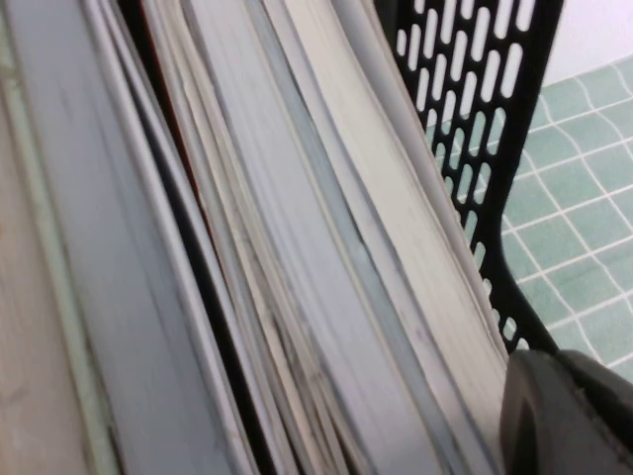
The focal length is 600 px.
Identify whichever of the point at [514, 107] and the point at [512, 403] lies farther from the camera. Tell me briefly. The point at [514, 107], it's more distant.
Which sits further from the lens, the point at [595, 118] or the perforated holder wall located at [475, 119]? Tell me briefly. The point at [595, 118] is further.
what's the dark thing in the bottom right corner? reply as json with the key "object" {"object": "part of the gripper"}
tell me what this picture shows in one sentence a close-up of a row of thin, pale items like magazines or folders packed upright against a black slotted panel, with green tiles off to the right.
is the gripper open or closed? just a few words can't tell from this view
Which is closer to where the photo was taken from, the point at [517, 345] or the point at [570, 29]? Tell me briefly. It looks like the point at [517, 345] is nearer.
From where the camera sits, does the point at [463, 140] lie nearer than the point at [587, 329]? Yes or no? Yes
